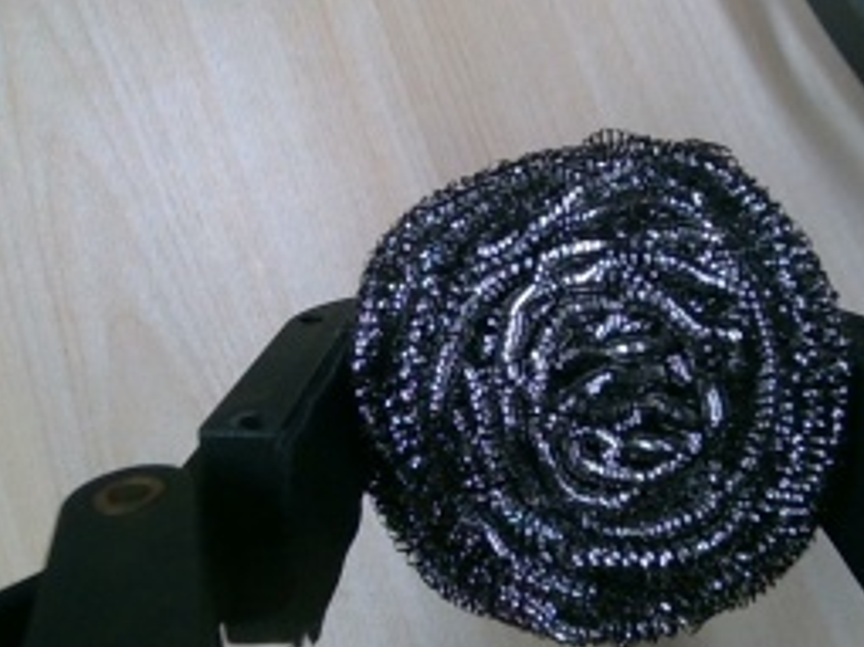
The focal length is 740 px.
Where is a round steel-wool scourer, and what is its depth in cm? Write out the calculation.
Position in the image: (601, 340)
Edges: (543, 155), (663, 635)
Span in pixels = sqrt((663 - 543)^2 + (635 - 155)^2) = 495 px
Physical span: about 4.5 cm
Distance from the camera = focal length * physical span / span in pixels = 740 * 4.5 / 495 = 6.7 cm
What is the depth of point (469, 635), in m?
0.155
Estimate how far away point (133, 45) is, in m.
0.168
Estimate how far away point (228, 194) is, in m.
0.164
